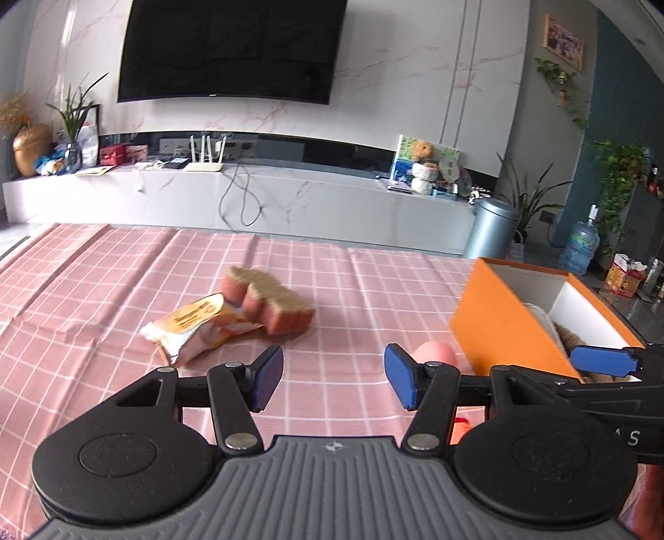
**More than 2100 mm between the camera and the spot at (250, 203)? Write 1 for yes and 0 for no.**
0

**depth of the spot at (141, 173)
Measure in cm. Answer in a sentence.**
Measured from the camera, the spot at (141, 173) is 131.2 cm away.

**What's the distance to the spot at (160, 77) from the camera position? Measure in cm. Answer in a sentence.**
The distance from the camera to the spot at (160, 77) is 119.6 cm.

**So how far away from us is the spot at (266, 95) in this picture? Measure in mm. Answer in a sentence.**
Along the camera's viewing axis, the spot at (266, 95) is 1342 mm out.

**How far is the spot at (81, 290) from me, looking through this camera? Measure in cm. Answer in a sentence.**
The camera sees the spot at (81, 290) at a depth of 35.6 cm.

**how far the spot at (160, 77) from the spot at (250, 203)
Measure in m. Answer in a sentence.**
The vector from the spot at (160, 77) to the spot at (250, 203) has a length of 0.902 m.

